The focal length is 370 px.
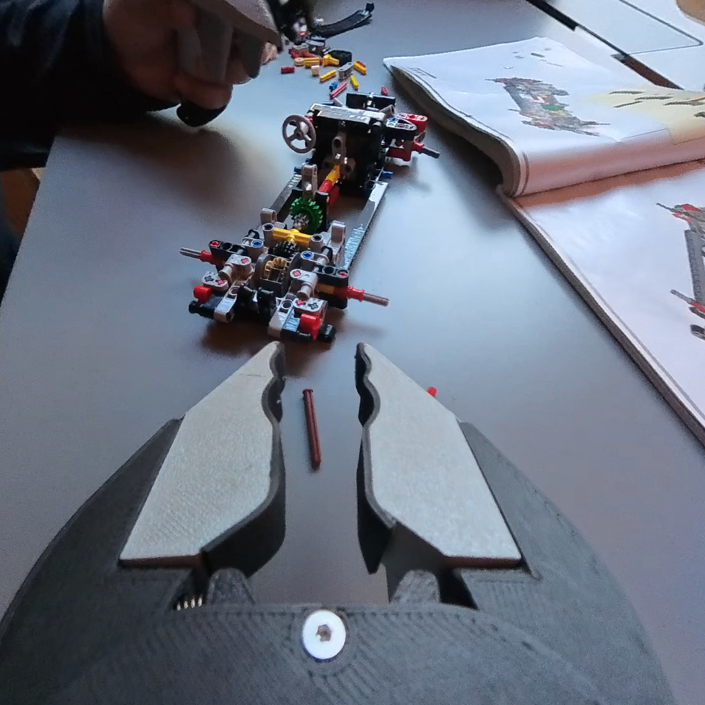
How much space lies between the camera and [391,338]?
0.217 meters

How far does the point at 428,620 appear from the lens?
49 millimetres

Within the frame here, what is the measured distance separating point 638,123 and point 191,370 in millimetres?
363

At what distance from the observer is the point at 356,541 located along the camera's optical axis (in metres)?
0.152

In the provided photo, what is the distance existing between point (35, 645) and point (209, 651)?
2.6cm

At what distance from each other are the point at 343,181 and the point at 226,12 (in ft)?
0.384

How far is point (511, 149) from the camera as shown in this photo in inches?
10.92

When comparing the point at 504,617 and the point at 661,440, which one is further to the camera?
the point at 661,440

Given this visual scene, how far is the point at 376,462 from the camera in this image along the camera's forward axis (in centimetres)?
8.1

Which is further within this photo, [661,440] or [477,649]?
[661,440]

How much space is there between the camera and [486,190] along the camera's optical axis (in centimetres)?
30.5

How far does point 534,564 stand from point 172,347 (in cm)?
20.2

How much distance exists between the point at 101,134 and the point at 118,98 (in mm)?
35

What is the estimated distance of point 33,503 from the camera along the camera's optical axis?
152 mm

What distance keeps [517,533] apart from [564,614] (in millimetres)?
14

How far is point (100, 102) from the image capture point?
33.4 centimetres

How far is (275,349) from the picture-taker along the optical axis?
126 millimetres

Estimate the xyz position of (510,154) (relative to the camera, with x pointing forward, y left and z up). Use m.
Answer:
(0.282, -0.108, 0.135)

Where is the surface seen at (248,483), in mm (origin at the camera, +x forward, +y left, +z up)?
(73, 22, -28)

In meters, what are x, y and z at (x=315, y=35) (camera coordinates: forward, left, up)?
(0.479, 0.050, 0.379)

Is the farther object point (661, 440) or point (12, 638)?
point (661, 440)
